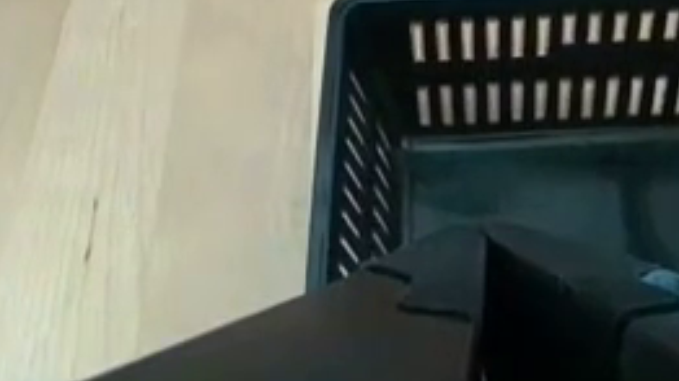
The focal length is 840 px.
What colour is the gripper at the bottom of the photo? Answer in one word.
Black
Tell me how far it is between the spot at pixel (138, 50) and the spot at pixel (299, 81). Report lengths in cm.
6.5
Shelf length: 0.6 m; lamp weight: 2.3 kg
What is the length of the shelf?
0.6 m
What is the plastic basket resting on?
The basket is on a wooden surface.
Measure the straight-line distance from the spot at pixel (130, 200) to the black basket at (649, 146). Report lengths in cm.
16.7
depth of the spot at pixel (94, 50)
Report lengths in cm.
32.0
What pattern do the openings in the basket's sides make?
Rows of narrow slots
